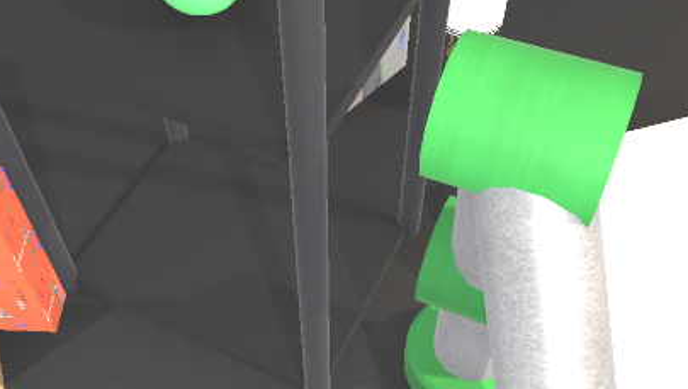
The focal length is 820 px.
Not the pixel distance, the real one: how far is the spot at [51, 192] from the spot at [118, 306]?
0.152 meters
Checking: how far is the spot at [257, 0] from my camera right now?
0.487 meters
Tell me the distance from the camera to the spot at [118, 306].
0.692 meters
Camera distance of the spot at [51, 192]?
0.769 meters
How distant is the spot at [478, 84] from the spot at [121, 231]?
0.449 meters
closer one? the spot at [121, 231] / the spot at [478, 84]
the spot at [478, 84]
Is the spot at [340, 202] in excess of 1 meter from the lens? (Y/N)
N
